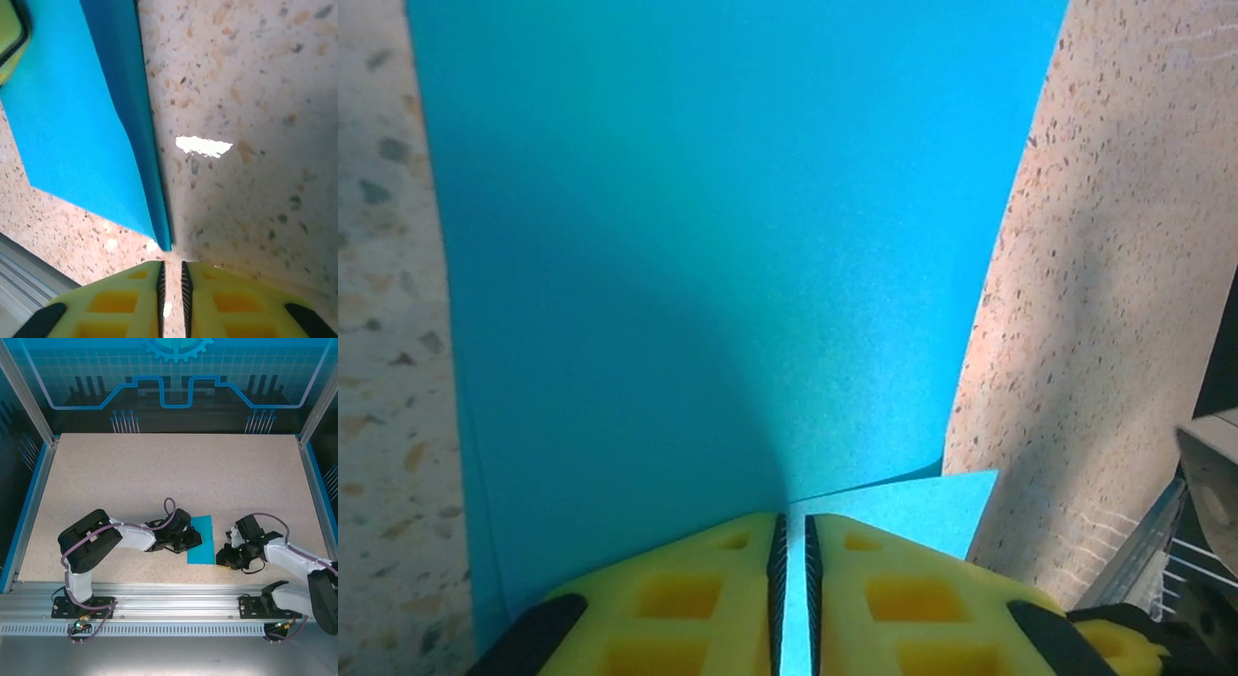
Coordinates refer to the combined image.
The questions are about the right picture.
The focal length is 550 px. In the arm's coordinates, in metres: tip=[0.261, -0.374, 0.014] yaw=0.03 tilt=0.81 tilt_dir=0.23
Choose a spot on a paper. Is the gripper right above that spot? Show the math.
Paper: pixel (718, 240)
Spot straight below the gripper: (772, 524)
Error right in the image ≈ -0.008 m
Error up in the image ≈ 0.050 m
Image right, in the arm's axes = (cos(yaw), sin(yaw)) = (cos(0.03), sin(0.03)) = (1.000, 0.030)
Image up, in the arm's axes = (-sin(yaw), cos(yaw)) = (-0.030, 1.000)
Move = error right · image right + error up · image up = -0.008 · (1.000, 0.030) + 0.050 · (-0.030, 1.000) = (-0.009, 0.050) m
Goal = tip + move = (0.261, -0.374) + (-0.009, 0.050) = (0.252, -0.324) m
Length of the move = √((-0.009)² + 0.050²) = 0.051 m
Lined up (within 0.02 m)? 0.051 ≥ 0.02, so no
